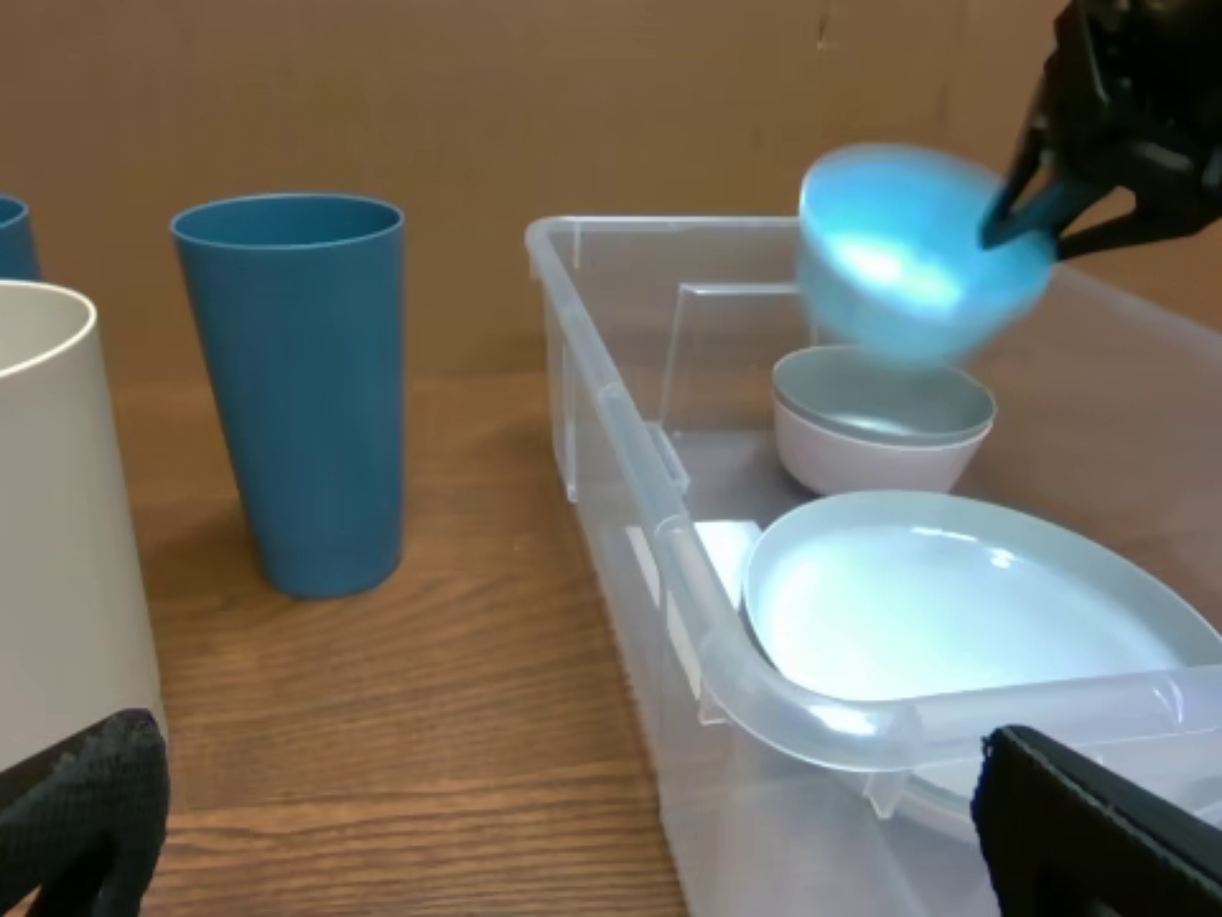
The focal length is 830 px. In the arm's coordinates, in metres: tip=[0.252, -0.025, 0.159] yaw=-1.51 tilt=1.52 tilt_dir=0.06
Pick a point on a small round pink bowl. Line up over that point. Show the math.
Small round pink bowl: pixel (884, 424)
Where the gripper would land: below the picture
Offset right in the picture ≈ 0.174 m
Offset up in the picture ≈ 0.338 m
Picture right, in the arm's axes = (cos(yaw), sin(yaw)) = (cos(-1.51), sin(-1.51)) = (0.061, -0.998)
Picture up, in the arm's axes = (-sin(yaw), cos(yaw)) = (0.998, 0.061)
Move = offset right * picture right + offset up * picture up = 0.174 * (0.061, -0.998) + 0.338 * (0.998, 0.061) = (0.348, -0.153) m
Goal = tip + move = (0.252, -0.025) + (0.348, -0.153) = (0.600, -0.178) m
Length of the move = sqrt(0.348^2 + (-0.153)^2) = 0.380 m
Lined up before the move (within 0.02 m)? 0.380 >= 0.02, so no
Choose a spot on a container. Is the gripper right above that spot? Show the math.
Container: pixel (1177, 447)
Where the gripper would land: below the picture
Offset right in the picture ≈ 0.264 m
Offset up in the picture ≈ 0.246 m
Picture right, in the arm's axes = (cos(yaw), sin(yaw)) = (cos(-1.51), sin(-1.51)) = (0.061, -0.998)
Picture up, in the arm's axes = (-sin(yaw), cos(yaw)) = (0.998, 0.061)
Move = offset right * picture right + offset up * picture up = 0.264 * (0.061, -0.998) + 0.246 * (0.998, 0.061) = (0.262, -0.248) m
Goal = tip + move = (0.252, -0.025) + (0.262, -0.248) = (0.514, -0.273) m
Length of the move = sqrt(0.262^2 + (-0.248)^2) = 0.361 m
Lined up (within 0.02 m)? 0.361 >= 0.02, so no
